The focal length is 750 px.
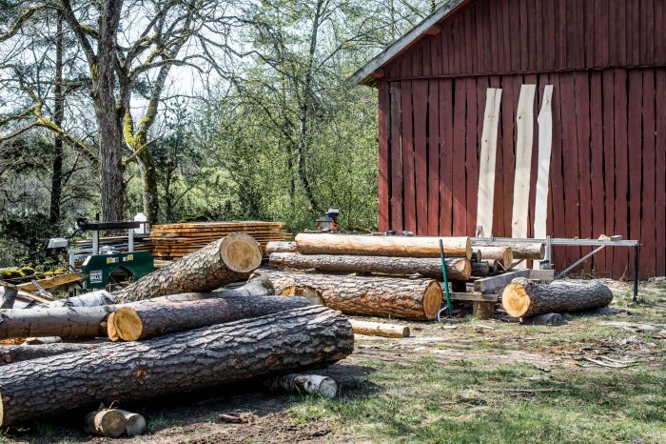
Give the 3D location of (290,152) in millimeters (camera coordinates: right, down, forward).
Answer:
(-1327, -2162, 23438)

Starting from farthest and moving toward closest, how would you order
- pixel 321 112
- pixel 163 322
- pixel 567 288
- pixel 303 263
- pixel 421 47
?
pixel 321 112 → pixel 421 47 → pixel 303 263 → pixel 567 288 → pixel 163 322

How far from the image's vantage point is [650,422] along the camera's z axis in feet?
18.5

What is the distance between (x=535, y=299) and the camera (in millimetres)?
10523

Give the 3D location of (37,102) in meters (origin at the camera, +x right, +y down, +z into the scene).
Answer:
(-7.66, -3.10, 19.39)

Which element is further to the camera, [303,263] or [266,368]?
[303,263]

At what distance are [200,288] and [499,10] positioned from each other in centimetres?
1001

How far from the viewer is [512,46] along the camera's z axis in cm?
1514

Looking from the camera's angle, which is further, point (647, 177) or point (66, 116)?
point (66, 116)

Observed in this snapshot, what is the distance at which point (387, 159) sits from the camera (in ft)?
52.6

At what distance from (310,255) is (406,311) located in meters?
3.02

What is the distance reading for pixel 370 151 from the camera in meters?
24.3

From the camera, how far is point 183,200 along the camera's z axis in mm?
23531

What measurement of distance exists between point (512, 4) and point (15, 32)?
10.6 m

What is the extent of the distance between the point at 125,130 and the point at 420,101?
889 centimetres

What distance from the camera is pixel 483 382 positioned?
22.9 feet

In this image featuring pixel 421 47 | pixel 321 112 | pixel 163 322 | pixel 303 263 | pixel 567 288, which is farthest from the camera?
pixel 321 112

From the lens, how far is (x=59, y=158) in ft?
72.3

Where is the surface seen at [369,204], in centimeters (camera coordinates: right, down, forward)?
(120, -57, 2441)

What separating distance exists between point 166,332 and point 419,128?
10.1 meters

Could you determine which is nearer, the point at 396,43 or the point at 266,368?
the point at 266,368

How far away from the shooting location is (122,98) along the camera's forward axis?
17.2 metres

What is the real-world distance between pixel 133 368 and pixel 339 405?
1.69 meters
